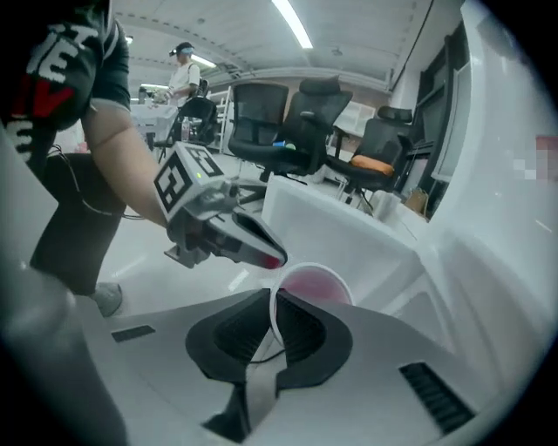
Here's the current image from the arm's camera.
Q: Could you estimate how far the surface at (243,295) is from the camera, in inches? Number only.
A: 3.7
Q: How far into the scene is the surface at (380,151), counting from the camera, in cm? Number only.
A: 92.9
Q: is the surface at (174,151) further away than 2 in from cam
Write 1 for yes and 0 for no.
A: 1
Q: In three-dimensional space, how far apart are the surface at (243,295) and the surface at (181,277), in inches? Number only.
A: 19.6
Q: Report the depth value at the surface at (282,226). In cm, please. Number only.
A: 28.9
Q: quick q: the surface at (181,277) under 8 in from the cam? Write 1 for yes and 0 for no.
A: 0
